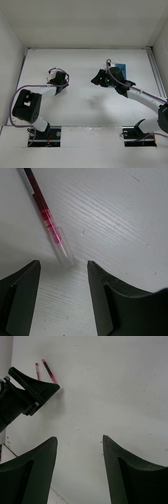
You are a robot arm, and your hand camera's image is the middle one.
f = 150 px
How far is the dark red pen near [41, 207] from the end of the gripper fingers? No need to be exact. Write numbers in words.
fifty-nine millimetres
